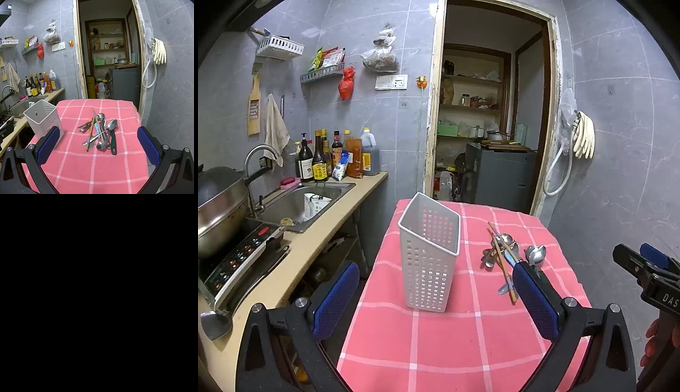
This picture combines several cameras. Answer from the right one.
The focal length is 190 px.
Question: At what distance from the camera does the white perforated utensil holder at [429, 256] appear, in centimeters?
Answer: 22.7 centimeters

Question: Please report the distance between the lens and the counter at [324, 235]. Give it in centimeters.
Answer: 43.9 centimeters

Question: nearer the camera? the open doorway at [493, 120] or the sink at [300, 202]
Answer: The sink

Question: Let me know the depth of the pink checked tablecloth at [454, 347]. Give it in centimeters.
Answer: 22.5 centimeters

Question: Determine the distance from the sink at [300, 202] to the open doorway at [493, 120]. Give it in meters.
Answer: 2.183 meters

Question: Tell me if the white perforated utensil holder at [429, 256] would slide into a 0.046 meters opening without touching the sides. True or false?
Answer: False

